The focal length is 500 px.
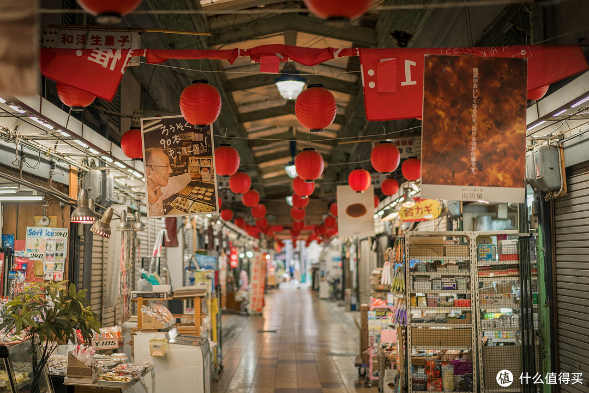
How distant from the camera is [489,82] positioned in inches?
168

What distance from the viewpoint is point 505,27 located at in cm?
654

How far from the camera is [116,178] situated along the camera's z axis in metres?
8.88

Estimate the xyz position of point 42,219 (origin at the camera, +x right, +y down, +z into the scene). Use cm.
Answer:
(-387, 35, 765)

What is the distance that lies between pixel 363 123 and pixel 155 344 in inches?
300

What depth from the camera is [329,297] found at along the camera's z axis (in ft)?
103

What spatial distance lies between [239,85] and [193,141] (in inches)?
233

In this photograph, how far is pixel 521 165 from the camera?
429cm

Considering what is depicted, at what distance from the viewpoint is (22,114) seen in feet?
15.7

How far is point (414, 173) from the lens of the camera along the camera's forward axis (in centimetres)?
831

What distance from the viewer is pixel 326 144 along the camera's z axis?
647 inches

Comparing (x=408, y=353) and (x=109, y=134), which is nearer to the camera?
(x=408, y=353)

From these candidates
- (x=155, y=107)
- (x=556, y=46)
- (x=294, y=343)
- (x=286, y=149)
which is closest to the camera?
(x=556, y=46)

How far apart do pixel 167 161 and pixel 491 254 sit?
446 centimetres

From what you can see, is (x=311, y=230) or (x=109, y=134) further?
(x=311, y=230)

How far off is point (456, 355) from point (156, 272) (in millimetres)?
6264

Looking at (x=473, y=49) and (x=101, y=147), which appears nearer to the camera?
(x=473, y=49)

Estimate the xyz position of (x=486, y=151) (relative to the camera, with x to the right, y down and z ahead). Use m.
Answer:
(1.64, -0.38, 4.26)

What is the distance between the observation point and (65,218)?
801 centimetres

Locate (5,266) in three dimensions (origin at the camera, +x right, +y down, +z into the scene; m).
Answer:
(-4.26, 1.03, 7.33)

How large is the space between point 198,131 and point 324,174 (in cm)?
1571

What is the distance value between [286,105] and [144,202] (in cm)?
473

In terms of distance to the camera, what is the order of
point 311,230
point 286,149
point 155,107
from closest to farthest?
point 155,107 < point 286,149 < point 311,230
